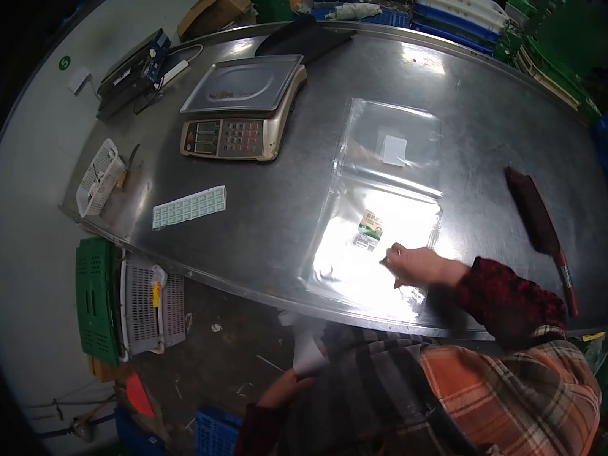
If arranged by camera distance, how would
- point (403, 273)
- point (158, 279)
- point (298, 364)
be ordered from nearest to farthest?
point (298, 364) < point (403, 273) < point (158, 279)

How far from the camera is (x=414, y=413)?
0.470ft

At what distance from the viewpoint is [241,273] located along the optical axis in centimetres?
54.0

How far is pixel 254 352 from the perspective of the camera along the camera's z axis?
1.172m

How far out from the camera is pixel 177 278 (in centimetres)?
132.4

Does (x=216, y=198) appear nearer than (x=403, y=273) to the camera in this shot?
No

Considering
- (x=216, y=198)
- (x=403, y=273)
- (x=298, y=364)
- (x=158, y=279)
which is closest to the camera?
(x=298, y=364)

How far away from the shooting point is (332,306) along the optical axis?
47.0 centimetres

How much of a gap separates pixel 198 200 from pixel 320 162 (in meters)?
0.347

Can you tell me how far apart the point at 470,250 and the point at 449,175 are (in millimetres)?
200

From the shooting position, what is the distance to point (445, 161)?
511 millimetres

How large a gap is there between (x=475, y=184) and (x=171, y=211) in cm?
84.8

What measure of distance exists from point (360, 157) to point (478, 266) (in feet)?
1.229

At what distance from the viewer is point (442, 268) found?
13.83 inches

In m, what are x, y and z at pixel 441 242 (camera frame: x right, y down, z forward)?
(0.305, 0.033, 0.455)

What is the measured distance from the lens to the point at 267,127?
544 mm

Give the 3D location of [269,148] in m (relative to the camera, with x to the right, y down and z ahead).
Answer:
(-0.089, -0.198, 0.557)

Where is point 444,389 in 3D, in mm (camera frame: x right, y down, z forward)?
(131, 158, 154)

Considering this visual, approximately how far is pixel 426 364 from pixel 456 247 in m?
0.352

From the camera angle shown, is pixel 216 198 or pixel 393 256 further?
pixel 216 198

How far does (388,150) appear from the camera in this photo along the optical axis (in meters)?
0.540

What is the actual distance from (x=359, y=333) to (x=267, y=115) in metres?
0.543

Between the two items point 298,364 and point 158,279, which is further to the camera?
point 158,279
